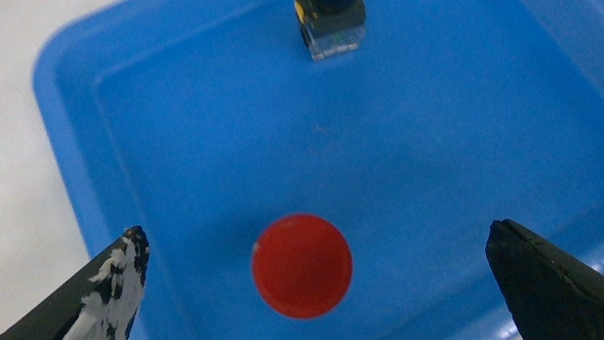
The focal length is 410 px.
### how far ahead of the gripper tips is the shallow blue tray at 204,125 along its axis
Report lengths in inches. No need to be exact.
Around 6 in

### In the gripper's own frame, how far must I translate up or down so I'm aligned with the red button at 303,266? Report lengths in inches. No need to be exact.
Down by 2 in

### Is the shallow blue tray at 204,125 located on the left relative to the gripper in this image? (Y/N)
Y

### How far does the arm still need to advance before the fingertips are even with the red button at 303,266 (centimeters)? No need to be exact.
Around 4 cm

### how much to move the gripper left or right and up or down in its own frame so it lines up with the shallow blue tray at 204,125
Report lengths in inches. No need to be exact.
Left by 2 in, down by 2 in

